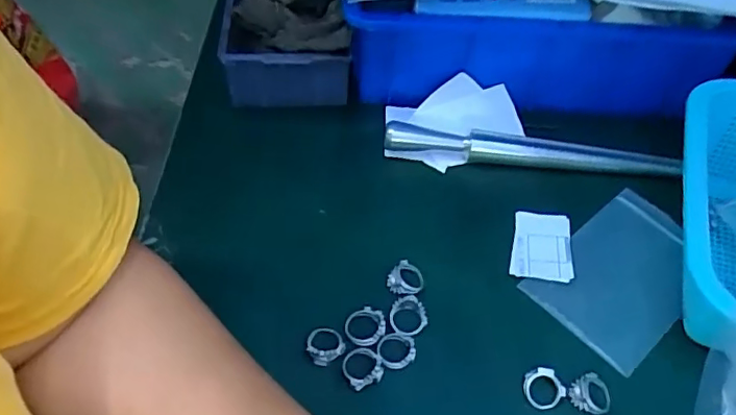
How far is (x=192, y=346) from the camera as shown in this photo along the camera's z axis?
0.898ft

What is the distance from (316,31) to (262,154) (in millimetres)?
101

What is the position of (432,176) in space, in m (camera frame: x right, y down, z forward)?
(0.047, -0.023, 0.437)

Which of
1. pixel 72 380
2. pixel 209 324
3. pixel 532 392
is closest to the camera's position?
pixel 72 380

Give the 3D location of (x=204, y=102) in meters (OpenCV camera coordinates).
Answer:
(-0.121, -0.078, 0.440)

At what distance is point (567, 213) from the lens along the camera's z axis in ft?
1.326

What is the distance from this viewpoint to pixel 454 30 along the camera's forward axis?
0.417 metres

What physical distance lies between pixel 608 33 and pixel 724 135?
102 millimetres

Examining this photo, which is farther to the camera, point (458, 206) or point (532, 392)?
point (458, 206)

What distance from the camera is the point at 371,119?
45.8cm

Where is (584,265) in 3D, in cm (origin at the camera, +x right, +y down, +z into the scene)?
(13.9, 3.7, 38.2)

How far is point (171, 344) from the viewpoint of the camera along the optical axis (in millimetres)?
268

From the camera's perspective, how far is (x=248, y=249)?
1.332 ft

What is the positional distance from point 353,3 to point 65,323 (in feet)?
0.889

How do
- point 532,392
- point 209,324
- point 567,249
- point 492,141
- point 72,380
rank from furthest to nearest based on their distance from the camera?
point 492,141, point 567,249, point 532,392, point 209,324, point 72,380

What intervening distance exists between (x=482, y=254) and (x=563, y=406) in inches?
4.10

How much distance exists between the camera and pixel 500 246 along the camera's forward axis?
0.390 m

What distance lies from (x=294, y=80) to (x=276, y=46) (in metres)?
0.032

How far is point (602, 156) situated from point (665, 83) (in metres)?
0.072

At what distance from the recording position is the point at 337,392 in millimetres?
334

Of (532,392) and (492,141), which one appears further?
(492,141)

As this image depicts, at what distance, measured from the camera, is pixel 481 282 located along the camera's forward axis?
374 mm

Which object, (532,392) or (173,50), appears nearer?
(532,392)
